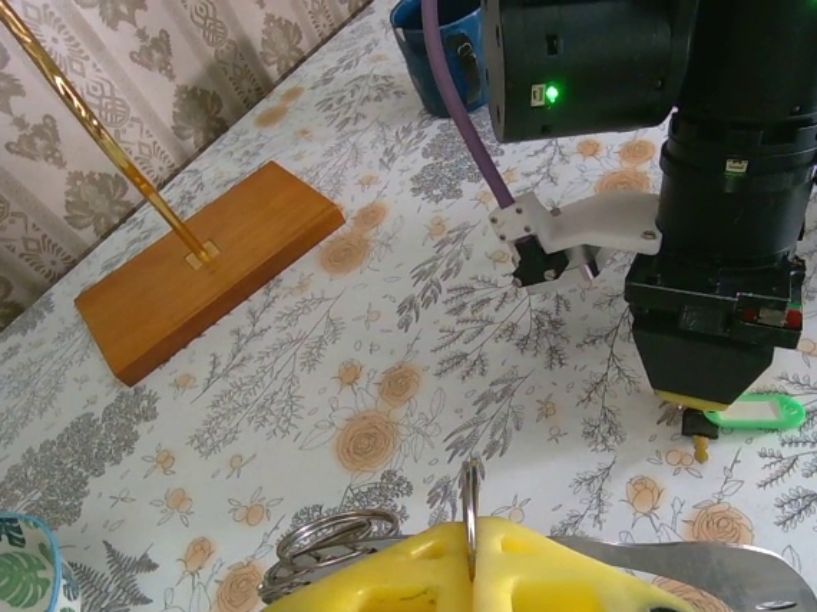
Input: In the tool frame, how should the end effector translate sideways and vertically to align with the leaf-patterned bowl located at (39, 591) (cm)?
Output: The gripper should go 24.8 centimeters to the left and 19.7 centimeters down.
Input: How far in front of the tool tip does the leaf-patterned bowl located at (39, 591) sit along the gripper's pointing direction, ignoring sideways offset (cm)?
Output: The leaf-patterned bowl located at (39, 591): 15.6 centimeters.
